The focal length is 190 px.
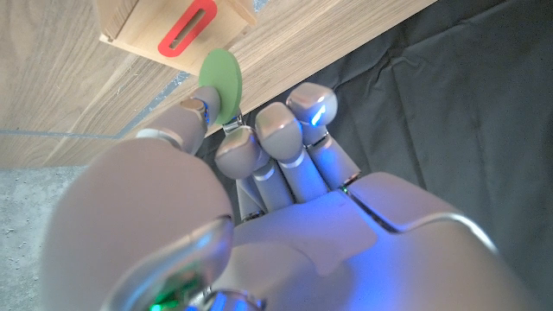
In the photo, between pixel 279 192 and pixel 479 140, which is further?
pixel 479 140

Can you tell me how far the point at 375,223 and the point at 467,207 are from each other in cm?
51.0

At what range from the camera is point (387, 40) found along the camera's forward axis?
436 mm

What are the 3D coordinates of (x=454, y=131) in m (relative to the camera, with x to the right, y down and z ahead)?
(0.379, -0.055, 0.401)

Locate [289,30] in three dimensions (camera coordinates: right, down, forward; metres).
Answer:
(0.030, -0.202, 0.325)

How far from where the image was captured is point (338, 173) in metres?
0.098

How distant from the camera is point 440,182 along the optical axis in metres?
0.420

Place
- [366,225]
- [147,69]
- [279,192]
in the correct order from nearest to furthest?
1. [366,225]
2. [279,192]
3. [147,69]

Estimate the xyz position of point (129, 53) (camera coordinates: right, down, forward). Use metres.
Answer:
(-0.202, -0.138, 0.272)

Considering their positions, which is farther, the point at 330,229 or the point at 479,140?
the point at 479,140

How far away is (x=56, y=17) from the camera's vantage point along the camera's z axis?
0.204 metres

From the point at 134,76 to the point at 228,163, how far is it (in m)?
0.328

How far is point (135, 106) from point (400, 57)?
0.573 metres

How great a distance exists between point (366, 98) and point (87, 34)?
508mm

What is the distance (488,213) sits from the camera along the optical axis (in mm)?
391

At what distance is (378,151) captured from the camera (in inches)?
18.37

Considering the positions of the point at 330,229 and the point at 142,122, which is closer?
the point at 330,229

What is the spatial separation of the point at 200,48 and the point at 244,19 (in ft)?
0.163

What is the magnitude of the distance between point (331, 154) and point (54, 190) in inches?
29.70

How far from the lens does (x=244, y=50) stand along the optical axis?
33.5 centimetres

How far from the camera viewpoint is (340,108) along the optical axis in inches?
19.46

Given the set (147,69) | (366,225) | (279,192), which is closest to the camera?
(366,225)

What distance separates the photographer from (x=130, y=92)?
0.344 metres
